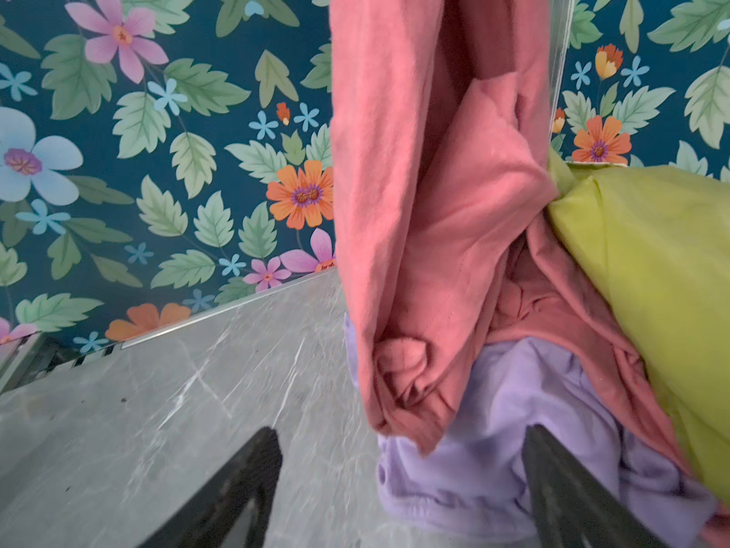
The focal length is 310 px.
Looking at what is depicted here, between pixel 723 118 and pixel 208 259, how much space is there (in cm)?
61.0

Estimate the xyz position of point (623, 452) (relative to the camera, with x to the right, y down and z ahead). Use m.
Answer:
(0.157, 0.102, 0.173)

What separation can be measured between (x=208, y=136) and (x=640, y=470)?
18.63 inches

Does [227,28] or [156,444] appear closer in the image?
[156,444]

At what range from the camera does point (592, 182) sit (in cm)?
16.8

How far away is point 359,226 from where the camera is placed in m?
0.114

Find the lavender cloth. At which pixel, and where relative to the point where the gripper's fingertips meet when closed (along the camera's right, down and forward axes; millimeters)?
(509, 427), offset (77, 39, 83)

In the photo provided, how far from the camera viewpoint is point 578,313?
0.191 meters

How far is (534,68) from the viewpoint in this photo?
0.368 ft

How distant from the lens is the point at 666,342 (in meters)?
0.137

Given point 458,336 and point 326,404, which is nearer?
point 458,336

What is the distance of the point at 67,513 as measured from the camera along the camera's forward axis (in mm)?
254

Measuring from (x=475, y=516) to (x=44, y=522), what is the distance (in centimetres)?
30.3

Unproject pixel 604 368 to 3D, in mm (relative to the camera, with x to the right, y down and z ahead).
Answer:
(149, 55, 177)

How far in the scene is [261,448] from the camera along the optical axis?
88 millimetres

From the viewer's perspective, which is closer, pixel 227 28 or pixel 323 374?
pixel 323 374

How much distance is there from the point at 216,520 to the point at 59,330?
0.505 meters

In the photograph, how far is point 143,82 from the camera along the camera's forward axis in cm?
33.4
